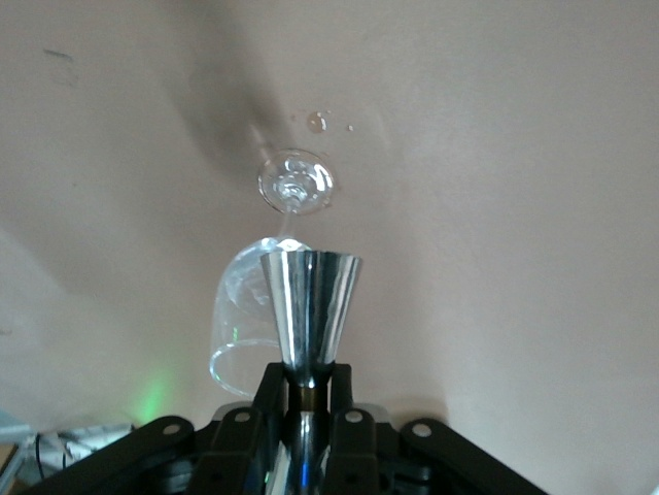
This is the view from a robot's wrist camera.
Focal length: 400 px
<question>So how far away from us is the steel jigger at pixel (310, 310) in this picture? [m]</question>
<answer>I'd say 0.141 meters.</answer>
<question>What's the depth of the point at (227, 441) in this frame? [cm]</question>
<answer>10.4 centimeters or so.</answer>
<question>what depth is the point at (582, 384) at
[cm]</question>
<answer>It's 59.1 centimeters away.</answer>
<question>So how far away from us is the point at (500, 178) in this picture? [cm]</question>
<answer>The point at (500, 178) sits about 36.1 centimeters away.</answer>
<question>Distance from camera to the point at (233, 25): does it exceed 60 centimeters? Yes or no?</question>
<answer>no</answer>
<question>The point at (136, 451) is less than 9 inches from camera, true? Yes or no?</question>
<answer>yes</answer>
